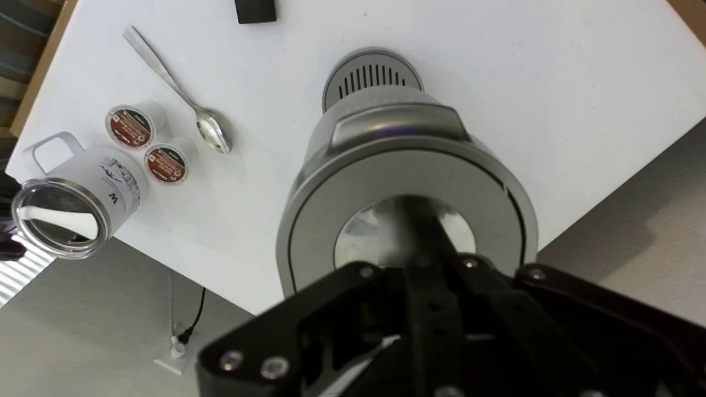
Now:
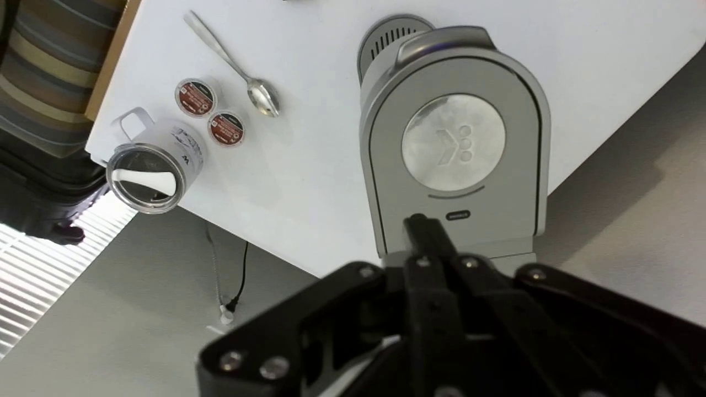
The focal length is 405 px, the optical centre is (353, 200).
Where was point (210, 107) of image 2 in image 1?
[148, 139]
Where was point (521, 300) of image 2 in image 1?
on the gripper
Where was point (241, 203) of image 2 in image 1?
[186, 242]
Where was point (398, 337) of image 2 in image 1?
on the gripper
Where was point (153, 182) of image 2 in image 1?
[71, 223]
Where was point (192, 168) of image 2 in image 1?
[122, 207]
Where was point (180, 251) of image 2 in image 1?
[133, 273]
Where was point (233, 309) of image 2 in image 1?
[186, 340]
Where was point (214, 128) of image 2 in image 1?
[151, 162]
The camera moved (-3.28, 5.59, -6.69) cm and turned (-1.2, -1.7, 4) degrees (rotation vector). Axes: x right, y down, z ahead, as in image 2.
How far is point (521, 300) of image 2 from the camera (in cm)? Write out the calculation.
Match in image 1: it moves with the camera, so can't triangulate
Depth ~ 10.1 cm
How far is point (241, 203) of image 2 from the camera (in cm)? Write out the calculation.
Match in image 1: (186, 242)
Lens distortion: small
Corrected for the turn = (186, 242) rotated by (1.2, 1.7, -4) degrees = (203, 244)
Shift in y = 244 - 203 = 41 px
Pixels from centre = 244 - 200 = 44 px
Depth = (focal length * move down - pixels from centre * move ahead) / shift = (405 * 5.59 - 44 * (-6.69)) / 41 = (2263.95 - (-294.36)) / 41 = 2558.31 / 41 = 62.4 cm
